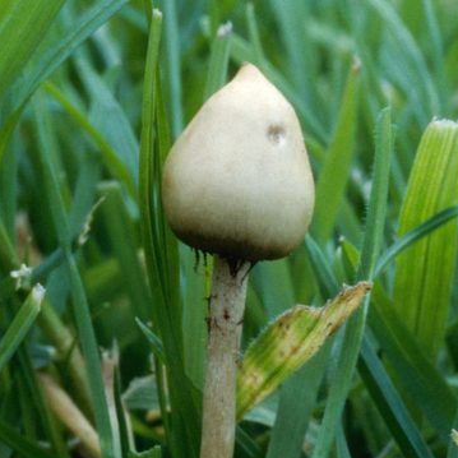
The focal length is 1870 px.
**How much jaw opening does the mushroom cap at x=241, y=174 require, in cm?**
Approx. 1.1 cm

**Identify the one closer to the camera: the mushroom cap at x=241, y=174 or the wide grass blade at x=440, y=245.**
The mushroom cap

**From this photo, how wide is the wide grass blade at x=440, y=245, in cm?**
Approx. 0.5 cm

